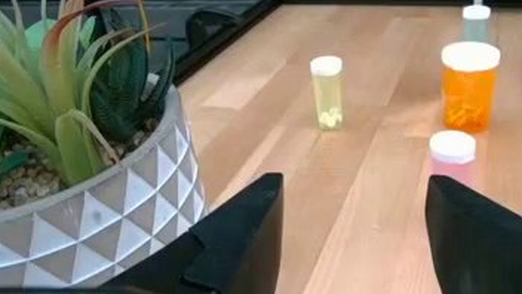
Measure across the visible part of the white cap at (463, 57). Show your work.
Real size: about 4.5 cm
Edges: (442, 57), (500, 57)
Apparent size = 500 - 442 = 58 px
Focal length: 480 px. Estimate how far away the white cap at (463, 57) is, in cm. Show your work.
Depth = focal length * real size / apparent size = 480 * 4.5 / 58 = 37.2 cm
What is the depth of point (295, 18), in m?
0.72
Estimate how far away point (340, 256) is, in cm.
30.3
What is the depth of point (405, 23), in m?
0.66
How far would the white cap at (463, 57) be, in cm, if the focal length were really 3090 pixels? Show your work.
Depth = focal length * real size / apparent size = 3090 * 4.5 / 58 = 239.7 cm
